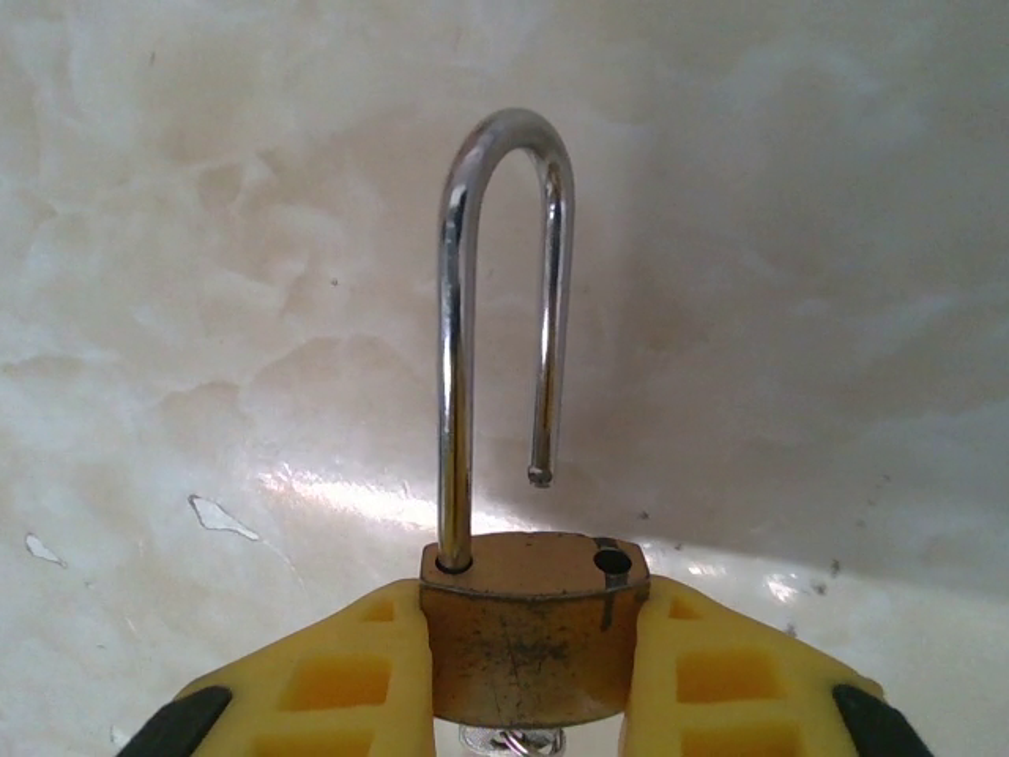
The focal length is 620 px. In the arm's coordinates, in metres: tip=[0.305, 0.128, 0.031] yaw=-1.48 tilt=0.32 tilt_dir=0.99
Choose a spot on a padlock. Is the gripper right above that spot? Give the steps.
Padlock: at (535, 623)
Where the gripper would land: (538, 547)
Error right in the picture ≈ 0.006 m
Error up in the picture ≈ 0.009 m (as if seen from straight overhead; perspective puts the point's pixel below the landing spot)
Picture right, in the arm's axes = (cos(yaw), sin(yaw)) = (cos(-1.48), sin(-1.48)) = (0.091, -0.996)
Picture up, in the arm's axes = (-sin(yaw), cos(yaw)) = (0.996, 0.091)
Move = error right × picture right + error up × picture up = 0.006 × (0.091, -0.996) + 0.009 × (0.996, 0.091) = (0.010, -0.005) m
New position = tip + move = (0.305, 0.128) + (0.010, -0.005) = (0.315, 0.123) m
Distance to move = √(0.010² + (-0.005)²) = 0.011 m
Lined up (within 0.02 m)? 0.011 < 0.02, so yes
